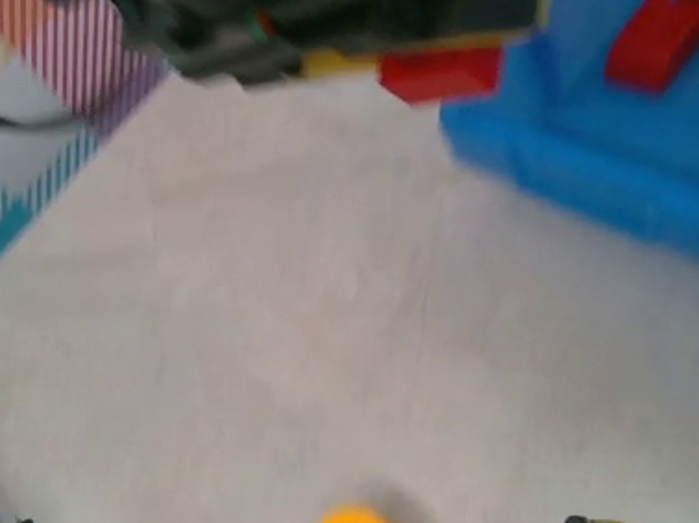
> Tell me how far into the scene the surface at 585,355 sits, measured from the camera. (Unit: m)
0.338 m
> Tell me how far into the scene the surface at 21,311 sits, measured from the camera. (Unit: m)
0.502 m
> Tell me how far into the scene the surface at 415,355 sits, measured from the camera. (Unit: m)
0.370 m
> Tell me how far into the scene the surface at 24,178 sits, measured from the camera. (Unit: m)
0.598 m
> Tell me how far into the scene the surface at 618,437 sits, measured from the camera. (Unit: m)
0.315 m
